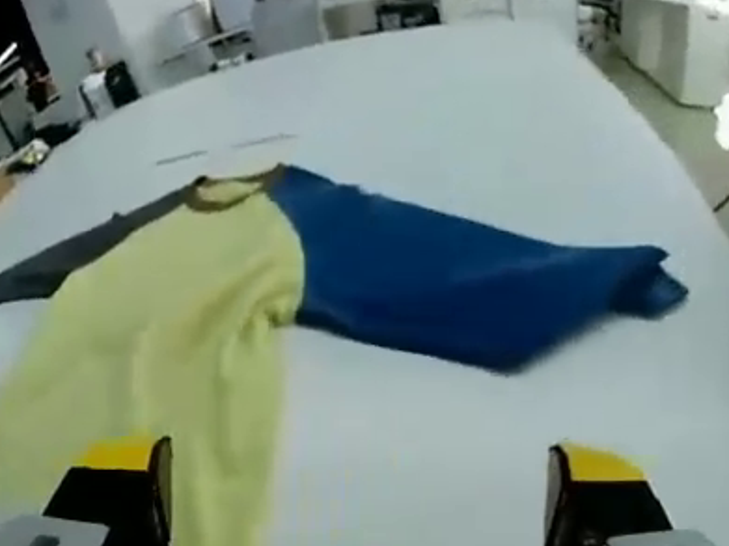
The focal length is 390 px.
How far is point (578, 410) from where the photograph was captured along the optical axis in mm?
184

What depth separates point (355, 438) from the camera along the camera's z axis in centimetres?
20.6

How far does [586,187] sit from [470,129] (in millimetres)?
163

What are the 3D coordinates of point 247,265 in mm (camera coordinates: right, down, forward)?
(-97, -6, 319)

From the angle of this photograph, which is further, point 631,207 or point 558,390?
point 631,207

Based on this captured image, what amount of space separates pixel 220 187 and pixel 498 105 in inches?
14.27

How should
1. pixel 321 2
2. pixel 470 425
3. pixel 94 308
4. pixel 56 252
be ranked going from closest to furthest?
pixel 470 425 → pixel 94 308 → pixel 56 252 → pixel 321 2

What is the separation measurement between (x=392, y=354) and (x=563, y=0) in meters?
2.407

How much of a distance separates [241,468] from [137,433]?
0.304 ft

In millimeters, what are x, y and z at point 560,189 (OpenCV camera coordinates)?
(175, -74, 318)

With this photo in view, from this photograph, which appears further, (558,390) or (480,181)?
(480,181)

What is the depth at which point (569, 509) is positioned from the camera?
0.069 m

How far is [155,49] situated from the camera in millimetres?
2390

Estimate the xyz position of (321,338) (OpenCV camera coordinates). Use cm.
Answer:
(-2.8, 4.4, 26.0)

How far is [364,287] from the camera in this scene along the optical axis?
27.8cm

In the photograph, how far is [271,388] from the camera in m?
0.237

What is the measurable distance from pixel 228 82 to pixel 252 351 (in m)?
0.863

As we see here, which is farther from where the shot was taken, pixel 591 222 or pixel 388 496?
pixel 591 222

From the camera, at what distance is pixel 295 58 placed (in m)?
0.892

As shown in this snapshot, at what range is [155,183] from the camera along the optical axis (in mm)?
528

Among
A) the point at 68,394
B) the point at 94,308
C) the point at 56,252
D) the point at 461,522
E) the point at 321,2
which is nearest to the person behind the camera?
the point at 461,522

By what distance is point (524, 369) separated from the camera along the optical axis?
0.694 feet

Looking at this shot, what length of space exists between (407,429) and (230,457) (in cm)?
10.4
